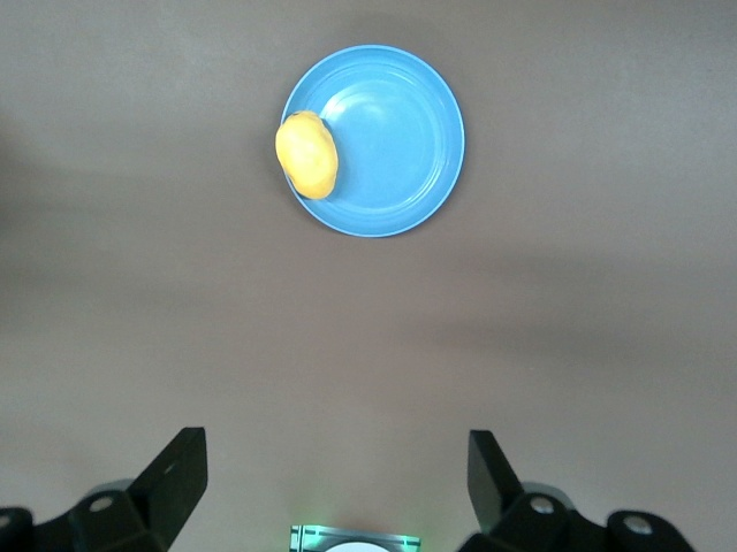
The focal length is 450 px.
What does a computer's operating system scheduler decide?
It decides which process or thread gets to run on the processor and when.
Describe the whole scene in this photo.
A round blue plate sits on a plain greyish surface, with a yellow, lumpy oval object resting on its left edge. Two black gripper fingers reach in from the bottom corners, and part of a greenish, shiny device shows between them at the bottom edge.
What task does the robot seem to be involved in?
Handling a yellow object on a plate
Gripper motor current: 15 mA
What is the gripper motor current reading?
The gripper motor current is 15 mA.
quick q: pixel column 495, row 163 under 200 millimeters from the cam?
No.
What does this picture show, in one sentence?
It shows a yellow oval object on the edge of a blue plate, seen from above with a black robot gripper at the bottom of the view.
